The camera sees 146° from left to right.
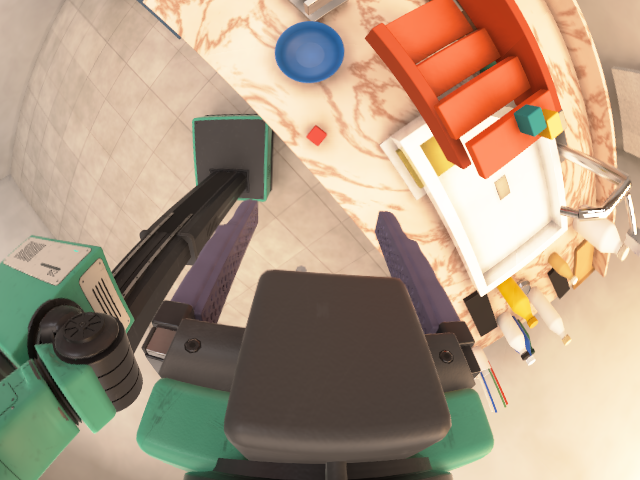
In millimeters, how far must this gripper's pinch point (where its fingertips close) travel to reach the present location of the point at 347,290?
124

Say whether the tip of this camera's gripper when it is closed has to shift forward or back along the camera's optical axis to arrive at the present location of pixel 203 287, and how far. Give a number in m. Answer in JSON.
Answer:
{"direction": "back", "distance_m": 0.082}

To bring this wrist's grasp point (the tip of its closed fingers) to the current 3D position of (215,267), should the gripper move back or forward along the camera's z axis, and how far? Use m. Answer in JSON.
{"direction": "back", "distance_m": 0.070}

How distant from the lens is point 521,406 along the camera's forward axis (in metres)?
0.69

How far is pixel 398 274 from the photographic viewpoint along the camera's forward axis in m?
0.12

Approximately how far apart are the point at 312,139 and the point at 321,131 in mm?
24

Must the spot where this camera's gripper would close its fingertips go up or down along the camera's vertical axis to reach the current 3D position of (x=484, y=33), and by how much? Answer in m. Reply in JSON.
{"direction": "up", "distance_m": 0.271}

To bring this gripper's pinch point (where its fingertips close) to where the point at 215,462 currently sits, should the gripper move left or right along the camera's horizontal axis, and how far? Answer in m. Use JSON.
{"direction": "left", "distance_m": 0.018}

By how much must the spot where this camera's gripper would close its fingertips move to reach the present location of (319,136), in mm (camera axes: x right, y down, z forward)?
(0, -183, 286)

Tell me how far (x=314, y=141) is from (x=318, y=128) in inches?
1.06

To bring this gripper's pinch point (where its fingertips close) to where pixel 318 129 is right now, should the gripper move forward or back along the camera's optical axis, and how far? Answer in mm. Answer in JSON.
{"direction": "forward", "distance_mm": 279}

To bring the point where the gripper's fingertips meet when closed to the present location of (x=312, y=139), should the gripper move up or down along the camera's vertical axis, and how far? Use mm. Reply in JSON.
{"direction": "up", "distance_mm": 178}

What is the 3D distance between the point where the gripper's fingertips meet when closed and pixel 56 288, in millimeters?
328

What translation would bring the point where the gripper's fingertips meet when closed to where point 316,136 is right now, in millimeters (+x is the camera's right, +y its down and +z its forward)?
(-5, -183, 286)

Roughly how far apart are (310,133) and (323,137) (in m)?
0.03

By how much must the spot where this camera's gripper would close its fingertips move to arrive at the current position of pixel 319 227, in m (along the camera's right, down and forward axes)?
(-0.002, -0.065, 1.449)

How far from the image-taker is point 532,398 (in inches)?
26.71

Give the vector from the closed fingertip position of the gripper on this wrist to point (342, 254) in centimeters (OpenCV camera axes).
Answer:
(15.7, 11.7, 156.0)

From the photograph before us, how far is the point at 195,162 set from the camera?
3.726ft

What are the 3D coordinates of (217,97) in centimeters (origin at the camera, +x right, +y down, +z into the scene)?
(-57.8, -80.3, 117.2)
